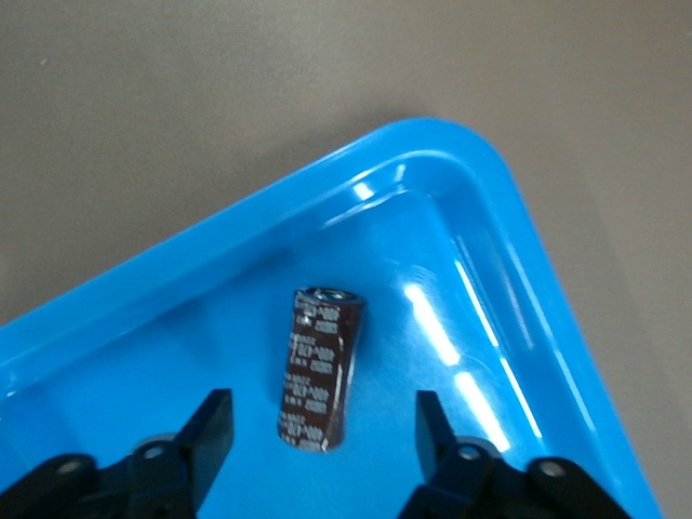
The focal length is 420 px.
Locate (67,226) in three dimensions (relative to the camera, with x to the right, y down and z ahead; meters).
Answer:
(-0.120, -0.016, 0.177)

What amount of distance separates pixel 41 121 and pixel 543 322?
8.55 inches

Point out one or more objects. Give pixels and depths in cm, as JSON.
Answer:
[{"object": "tray", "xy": [217, 231], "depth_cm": 14.8}, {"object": "dark capacitor", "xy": [321, 369], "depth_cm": 15.8}]

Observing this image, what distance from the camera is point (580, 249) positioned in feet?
0.63

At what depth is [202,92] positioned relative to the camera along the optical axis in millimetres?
173

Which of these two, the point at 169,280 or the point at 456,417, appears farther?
the point at 456,417

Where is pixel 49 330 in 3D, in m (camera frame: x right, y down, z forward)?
(-0.108, 0.024, 0.150)

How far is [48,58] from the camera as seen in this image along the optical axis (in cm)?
16.8

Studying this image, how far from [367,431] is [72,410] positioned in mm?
132

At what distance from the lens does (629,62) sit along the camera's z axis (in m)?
0.18

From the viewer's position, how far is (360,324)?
16.5 centimetres

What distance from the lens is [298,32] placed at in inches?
6.77

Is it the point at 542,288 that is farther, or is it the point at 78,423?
the point at 78,423

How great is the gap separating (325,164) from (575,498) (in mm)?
119

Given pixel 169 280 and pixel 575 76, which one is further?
pixel 575 76

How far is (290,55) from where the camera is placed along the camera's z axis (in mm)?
173

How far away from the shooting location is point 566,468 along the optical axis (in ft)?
0.33

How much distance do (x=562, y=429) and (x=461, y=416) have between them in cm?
4.4
